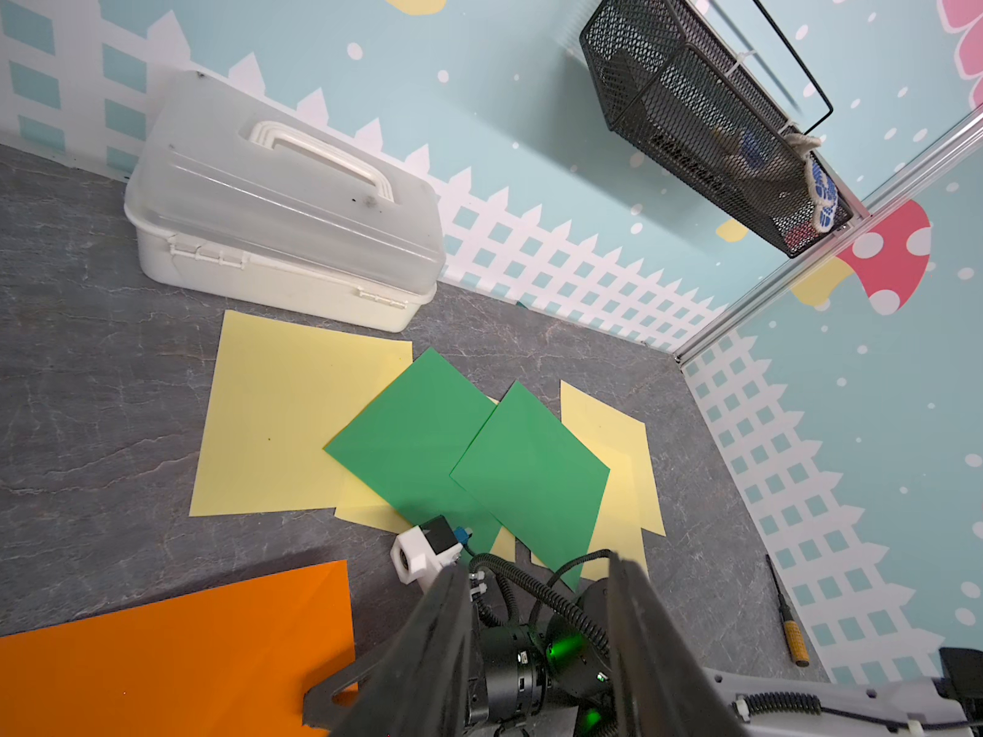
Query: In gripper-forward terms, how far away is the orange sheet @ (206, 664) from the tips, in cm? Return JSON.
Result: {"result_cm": 9.4}
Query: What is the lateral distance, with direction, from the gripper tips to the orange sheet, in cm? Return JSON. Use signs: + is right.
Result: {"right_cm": -21.6}
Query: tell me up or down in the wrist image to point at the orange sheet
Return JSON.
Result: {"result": "down"}
